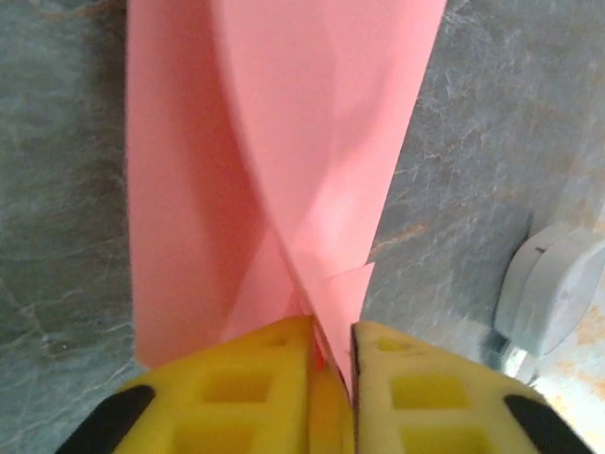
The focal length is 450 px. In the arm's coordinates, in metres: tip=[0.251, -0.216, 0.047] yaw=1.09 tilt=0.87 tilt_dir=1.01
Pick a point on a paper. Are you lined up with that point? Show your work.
Paper: at (285, 19)
Going straight down, the gripper lands at: (233, 277)
Gap right in the picture ≈ 0.025 m
Gap up in the picture ≈ 0.057 m
Picture right, in the arm's axes = (cos(yaw), sin(yaw)) = (cos(1.09), sin(1.09)) = (0.462, 0.887)
Picture up, in the arm's axes = (-sin(yaw), cos(yaw)) = (-0.887, 0.462)
Move = gap right * picture right + gap up * picture up = 0.025 * (0.462, 0.887) + 0.057 * (-0.887, 0.462) = (-0.039, 0.049) m
New position = tip + move = (0.251, -0.216) + (-0.039, 0.049) = (0.212, -0.167) m
Distance to move = sqrt((-0.039)^2 + 0.049^2) = 0.063 m
Lined up (within 0.02 m)? 0.063 >= 0.02, so no
